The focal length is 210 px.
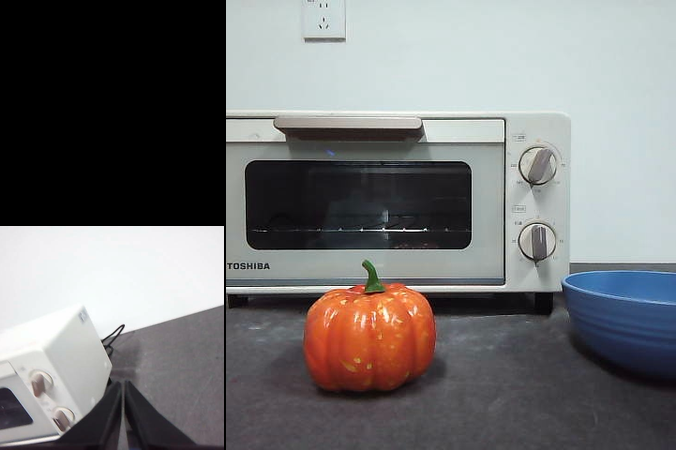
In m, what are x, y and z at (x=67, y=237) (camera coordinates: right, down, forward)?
(-0.132, -0.299, 0.633)

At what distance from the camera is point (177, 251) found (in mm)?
601

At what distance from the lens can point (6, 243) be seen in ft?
2.197

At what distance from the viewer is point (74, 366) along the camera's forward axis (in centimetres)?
36.2

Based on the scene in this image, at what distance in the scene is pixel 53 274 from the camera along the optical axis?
690 millimetres

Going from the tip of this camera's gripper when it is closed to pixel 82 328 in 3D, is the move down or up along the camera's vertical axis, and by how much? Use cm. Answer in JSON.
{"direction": "up", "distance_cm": 5.0}

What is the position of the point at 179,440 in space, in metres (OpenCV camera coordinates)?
(0.021, 0.033, 0.067)

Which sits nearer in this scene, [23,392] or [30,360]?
[30,360]

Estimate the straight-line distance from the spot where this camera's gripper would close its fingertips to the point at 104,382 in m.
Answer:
0.336

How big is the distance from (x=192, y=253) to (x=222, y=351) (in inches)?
12.14

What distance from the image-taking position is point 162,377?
0.458 meters

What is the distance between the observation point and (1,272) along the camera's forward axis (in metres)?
0.715

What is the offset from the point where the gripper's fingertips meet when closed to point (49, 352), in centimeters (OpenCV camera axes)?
(-9.8, -0.8, 18.8)

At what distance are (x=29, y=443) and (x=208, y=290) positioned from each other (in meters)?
0.612

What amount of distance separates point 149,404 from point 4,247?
75.0 cm

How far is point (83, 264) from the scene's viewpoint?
660mm

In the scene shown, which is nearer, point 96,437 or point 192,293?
point 96,437

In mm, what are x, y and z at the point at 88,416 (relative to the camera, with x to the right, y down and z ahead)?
(-9, 31, 84)

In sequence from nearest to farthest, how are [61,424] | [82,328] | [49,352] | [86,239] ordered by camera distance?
[49,352] → [61,424] → [82,328] → [86,239]

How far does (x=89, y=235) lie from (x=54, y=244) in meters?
0.113

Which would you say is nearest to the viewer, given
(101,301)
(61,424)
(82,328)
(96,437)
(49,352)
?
(96,437)

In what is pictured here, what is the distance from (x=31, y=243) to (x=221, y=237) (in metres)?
0.555

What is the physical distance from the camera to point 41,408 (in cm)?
35.4

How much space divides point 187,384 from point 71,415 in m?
0.225

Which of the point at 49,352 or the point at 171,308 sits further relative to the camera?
the point at 171,308

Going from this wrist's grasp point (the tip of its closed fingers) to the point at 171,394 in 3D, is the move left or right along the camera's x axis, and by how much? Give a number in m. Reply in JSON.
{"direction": "right", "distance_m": 0.108}

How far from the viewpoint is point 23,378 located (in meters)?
0.330
